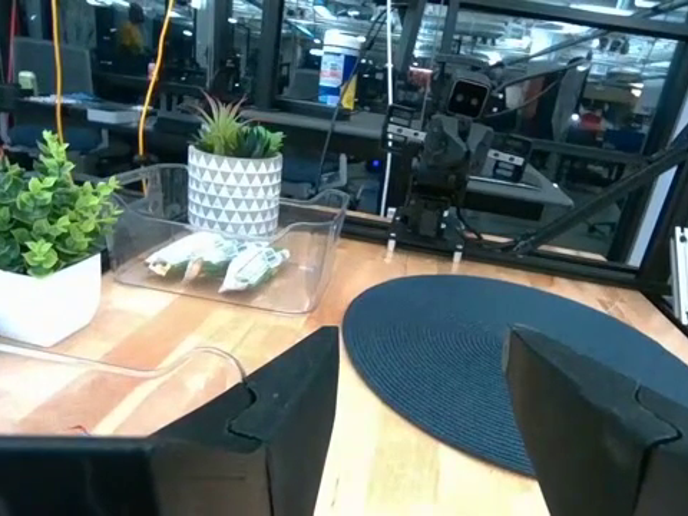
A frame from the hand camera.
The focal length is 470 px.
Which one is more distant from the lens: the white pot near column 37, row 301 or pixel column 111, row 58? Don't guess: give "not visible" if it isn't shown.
Pixel column 111, row 58.
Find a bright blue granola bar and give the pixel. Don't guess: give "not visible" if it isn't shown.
not visible
